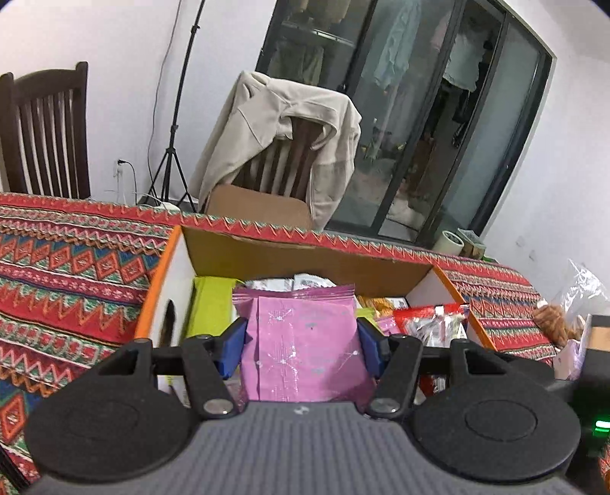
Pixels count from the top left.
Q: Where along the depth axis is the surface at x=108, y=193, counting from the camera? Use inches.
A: Approximately 41.8 in.
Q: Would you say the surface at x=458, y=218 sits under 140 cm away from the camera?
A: No.
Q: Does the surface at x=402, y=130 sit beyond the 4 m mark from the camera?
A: No.
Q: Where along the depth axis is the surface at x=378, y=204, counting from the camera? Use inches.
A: Approximately 84.1 in.
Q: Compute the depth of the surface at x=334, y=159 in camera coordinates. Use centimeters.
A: Approximately 104.4 cm.
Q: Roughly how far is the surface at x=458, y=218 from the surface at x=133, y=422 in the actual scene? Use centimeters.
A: Approximately 274.6 cm.
